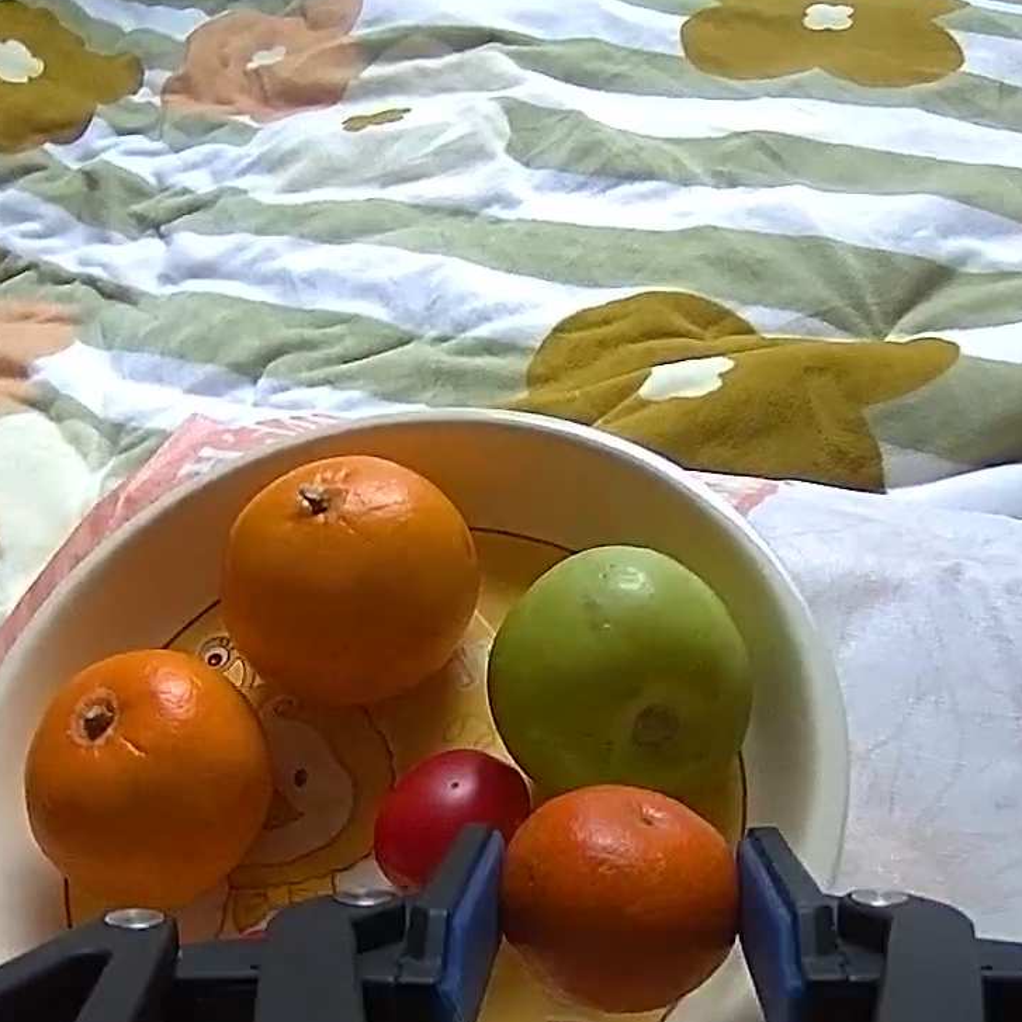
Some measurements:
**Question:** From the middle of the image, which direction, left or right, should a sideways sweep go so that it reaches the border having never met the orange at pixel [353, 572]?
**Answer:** Right

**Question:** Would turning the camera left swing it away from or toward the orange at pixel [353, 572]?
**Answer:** Toward

